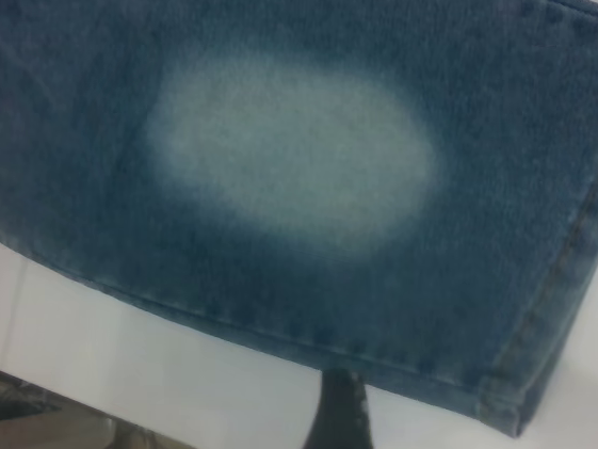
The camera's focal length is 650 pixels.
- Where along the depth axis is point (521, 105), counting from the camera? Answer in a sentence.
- It's roughly 0.306 m from the lens.
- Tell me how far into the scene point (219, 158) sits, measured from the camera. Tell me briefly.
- Close to 0.370 m.
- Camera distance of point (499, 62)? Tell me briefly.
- Roughly 0.312 m from the viewpoint.
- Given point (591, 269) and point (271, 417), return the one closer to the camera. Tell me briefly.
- Looks like point (591, 269).
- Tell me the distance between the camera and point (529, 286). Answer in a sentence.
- It's roughly 0.294 m from the lens.
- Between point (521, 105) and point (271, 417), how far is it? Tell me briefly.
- About 0.198 m, straight-line.
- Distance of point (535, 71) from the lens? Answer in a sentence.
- I'd estimate 0.305 m.
